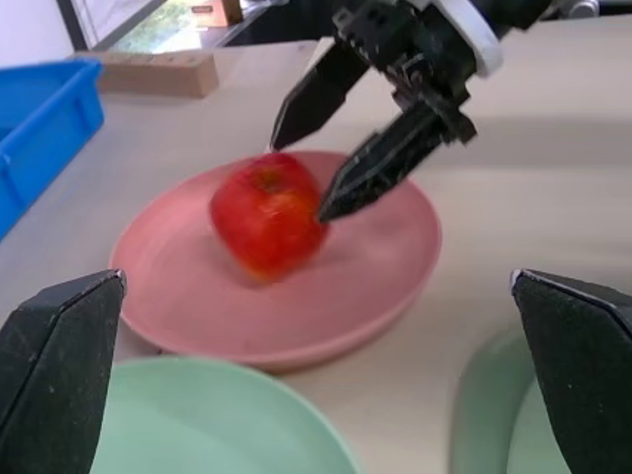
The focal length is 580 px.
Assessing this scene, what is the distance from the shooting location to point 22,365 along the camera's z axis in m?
0.065

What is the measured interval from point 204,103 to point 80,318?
52.5 centimetres

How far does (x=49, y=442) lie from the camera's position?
67 mm

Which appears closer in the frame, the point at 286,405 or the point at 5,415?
the point at 5,415

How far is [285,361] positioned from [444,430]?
7.4 cm

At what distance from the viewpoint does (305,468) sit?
0.745 feet

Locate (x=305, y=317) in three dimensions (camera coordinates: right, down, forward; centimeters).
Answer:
(-0.6, 4.2, 30.2)

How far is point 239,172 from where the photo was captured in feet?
1.094

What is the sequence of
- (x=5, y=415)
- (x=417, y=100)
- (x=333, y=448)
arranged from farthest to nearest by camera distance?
(x=417, y=100) > (x=333, y=448) > (x=5, y=415)

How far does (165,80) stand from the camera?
0.605 metres

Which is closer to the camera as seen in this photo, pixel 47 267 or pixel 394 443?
pixel 394 443

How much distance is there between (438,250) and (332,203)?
0.060 metres

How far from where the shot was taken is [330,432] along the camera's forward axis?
22.4 centimetres

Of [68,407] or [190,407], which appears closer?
[68,407]

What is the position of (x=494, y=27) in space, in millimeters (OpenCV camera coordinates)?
(82, -98, 280)

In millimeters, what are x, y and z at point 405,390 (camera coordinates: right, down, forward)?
(40, 70, 265)

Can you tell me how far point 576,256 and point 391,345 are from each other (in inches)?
4.65

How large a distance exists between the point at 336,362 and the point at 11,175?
11.85 inches

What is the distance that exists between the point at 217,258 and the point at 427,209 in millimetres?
128

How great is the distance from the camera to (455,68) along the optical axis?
10.76 inches

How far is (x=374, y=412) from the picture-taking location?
0.257 metres

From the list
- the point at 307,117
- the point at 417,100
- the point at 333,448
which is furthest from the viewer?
the point at 307,117

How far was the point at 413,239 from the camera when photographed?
0.329m
